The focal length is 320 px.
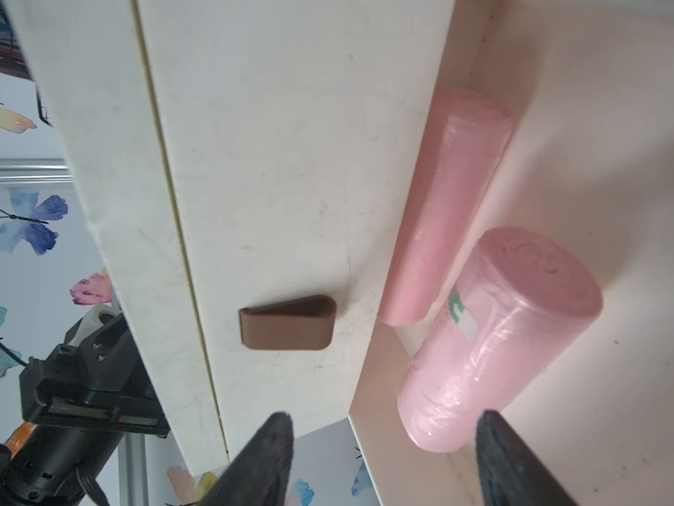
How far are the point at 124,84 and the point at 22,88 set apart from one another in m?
0.58

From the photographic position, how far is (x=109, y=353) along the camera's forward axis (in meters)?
0.25

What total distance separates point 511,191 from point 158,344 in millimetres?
161

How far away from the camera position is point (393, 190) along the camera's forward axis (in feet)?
0.37

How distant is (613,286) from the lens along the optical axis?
0.11 m

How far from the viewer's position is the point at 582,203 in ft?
0.38

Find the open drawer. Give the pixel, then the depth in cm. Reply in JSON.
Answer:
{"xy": [654, 166], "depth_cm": 9.4}

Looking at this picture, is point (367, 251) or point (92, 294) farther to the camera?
point (92, 294)

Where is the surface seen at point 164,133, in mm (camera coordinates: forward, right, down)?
(82, -41, -27)

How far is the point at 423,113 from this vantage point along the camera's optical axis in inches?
3.92

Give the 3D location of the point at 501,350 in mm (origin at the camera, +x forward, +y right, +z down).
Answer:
(114, 63, 34)

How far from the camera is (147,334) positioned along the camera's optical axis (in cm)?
11.7

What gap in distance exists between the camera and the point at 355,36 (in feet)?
0.27

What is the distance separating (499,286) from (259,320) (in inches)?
3.51

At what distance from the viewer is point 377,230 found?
123mm

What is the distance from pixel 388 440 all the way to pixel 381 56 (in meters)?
0.21

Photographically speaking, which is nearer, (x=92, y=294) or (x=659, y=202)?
(x=659, y=202)

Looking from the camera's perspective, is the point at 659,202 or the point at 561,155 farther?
the point at 561,155
